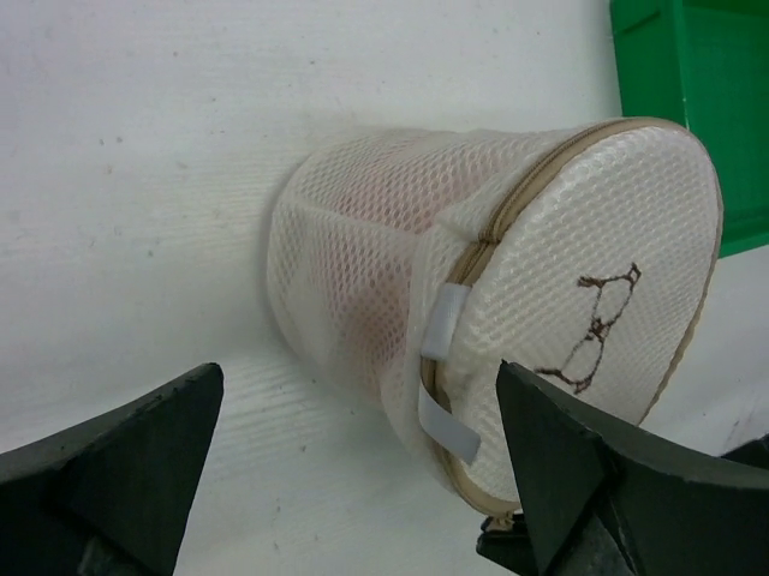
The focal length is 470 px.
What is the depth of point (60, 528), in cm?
7.2
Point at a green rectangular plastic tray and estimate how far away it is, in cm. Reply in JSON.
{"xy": [671, 51], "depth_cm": 34.9}
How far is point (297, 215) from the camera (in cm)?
24.1
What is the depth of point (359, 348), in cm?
20.2
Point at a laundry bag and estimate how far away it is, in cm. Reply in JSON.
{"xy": [434, 257], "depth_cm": 15.9}
